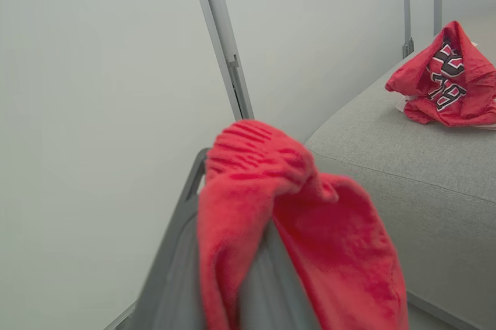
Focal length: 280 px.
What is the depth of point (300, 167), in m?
0.079
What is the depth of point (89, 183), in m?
0.568
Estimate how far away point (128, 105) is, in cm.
59.5
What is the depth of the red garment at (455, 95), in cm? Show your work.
Physical span ≈ 14.2 cm
Opposite edges: (419, 53), (480, 125)
Span in pixels = √((480 − 419)² + (125 − 53)²) = 94 px
Distance from the camera = focal length × physical span ÷ span in pixels = 280 × 14.2 ÷ 94 = 42.3 cm
